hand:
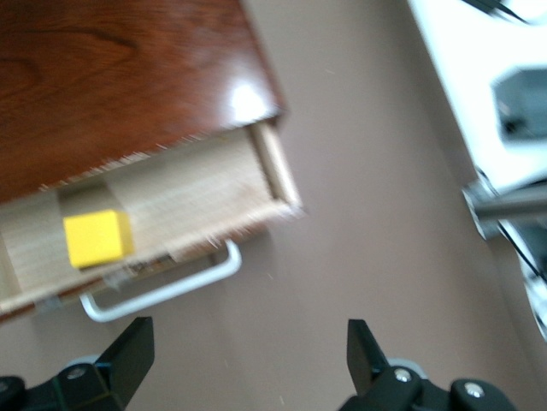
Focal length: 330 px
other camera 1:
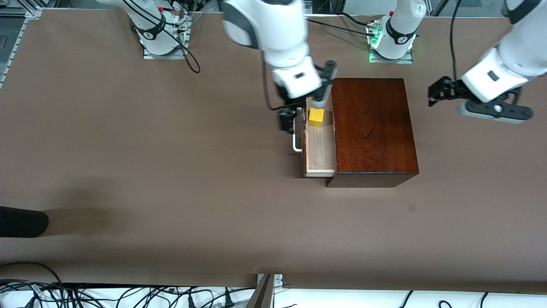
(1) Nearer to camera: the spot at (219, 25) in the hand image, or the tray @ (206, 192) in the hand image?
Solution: The spot at (219, 25) in the hand image.
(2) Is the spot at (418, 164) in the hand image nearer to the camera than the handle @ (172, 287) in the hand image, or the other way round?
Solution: The handle @ (172, 287) in the hand image.
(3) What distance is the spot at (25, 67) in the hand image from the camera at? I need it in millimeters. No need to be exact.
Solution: 300 mm.
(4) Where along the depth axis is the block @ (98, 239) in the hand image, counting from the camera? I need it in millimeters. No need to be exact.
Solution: 324 mm.
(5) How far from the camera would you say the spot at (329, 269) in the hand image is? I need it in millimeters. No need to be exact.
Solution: 539 mm.
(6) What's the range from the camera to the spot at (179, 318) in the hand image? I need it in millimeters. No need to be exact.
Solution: 499 mm.
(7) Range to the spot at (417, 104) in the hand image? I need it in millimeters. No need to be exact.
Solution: 590 mm.
